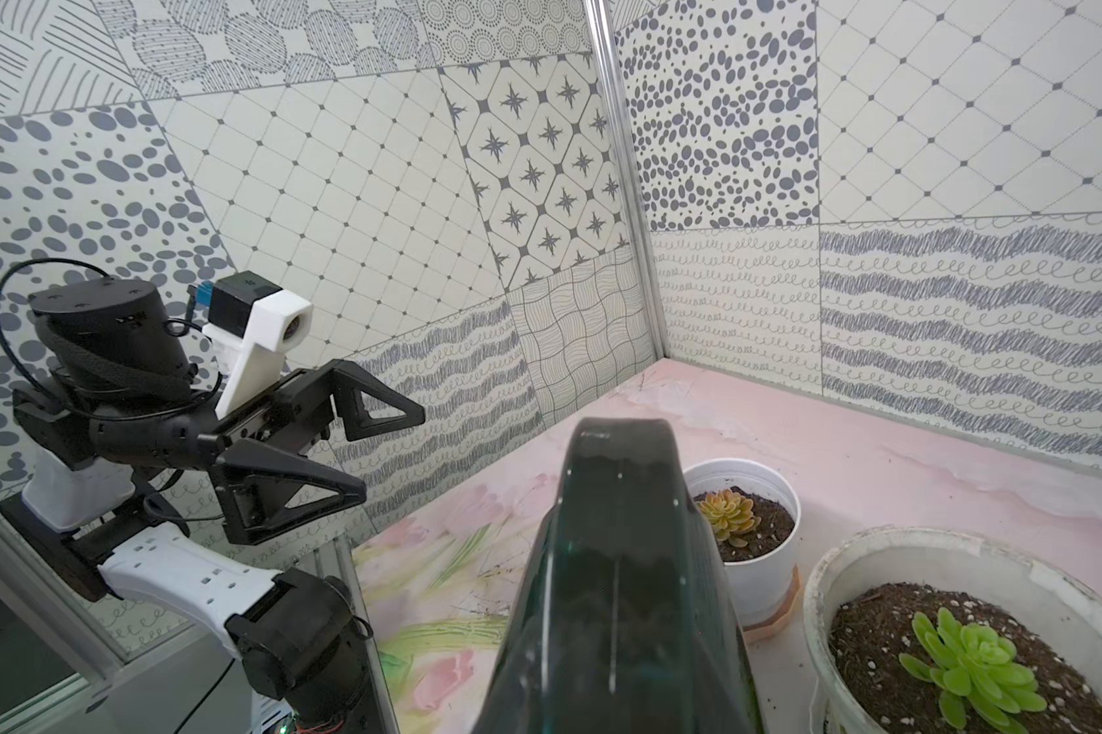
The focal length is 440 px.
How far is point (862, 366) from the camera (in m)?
0.695
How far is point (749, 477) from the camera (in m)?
0.465
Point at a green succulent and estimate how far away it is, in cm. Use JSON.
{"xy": [976, 672], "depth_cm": 25.1}
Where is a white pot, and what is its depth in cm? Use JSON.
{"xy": [958, 563], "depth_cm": 31.6}
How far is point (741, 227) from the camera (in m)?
0.766
